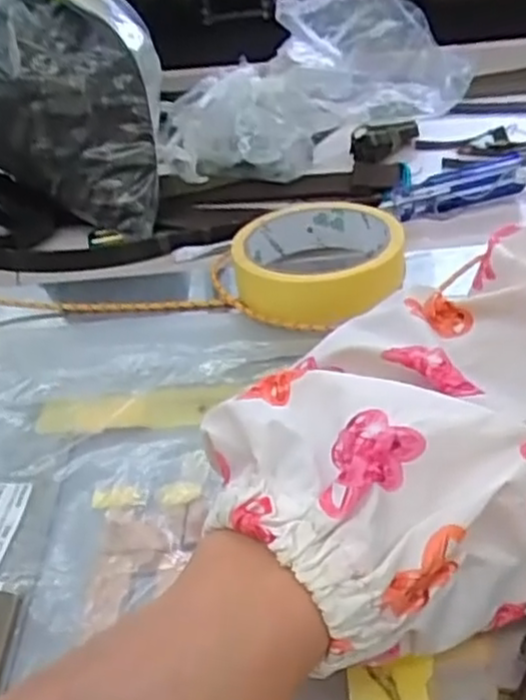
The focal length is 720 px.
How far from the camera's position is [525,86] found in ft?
2.054

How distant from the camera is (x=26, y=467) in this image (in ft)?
1.045

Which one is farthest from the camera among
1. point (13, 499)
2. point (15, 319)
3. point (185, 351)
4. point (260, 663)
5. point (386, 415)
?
point (15, 319)

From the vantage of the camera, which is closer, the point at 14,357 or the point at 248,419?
the point at 248,419

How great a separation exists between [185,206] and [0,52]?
139 mm

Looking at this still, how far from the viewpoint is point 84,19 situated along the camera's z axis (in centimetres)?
47.3

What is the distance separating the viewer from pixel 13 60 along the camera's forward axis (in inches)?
17.94

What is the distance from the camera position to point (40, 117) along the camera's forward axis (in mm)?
459

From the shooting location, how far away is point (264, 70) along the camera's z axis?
534 mm

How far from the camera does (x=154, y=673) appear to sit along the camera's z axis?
0.163 meters

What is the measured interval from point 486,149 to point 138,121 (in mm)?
247

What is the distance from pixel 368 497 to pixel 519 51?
1.854 ft

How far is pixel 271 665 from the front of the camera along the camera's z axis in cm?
17.3

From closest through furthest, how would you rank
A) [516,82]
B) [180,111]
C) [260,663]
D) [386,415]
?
[260,663], [386,415], [180,111], [516,82]

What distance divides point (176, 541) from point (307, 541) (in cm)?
10.4

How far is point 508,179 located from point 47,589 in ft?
1.222

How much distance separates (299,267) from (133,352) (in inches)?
5.15

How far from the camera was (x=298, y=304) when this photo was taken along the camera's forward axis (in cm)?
37.6

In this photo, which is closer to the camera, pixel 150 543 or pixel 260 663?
pixel 260 663

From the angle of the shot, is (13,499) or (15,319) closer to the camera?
(13,499)

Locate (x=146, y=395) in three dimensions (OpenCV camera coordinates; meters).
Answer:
(-0.056, 0.023, 0.349)

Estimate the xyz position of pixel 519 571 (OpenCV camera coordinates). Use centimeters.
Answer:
(7.8, 6.7, 21.1)

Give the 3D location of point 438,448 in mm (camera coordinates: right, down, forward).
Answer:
(49, 28, 198)
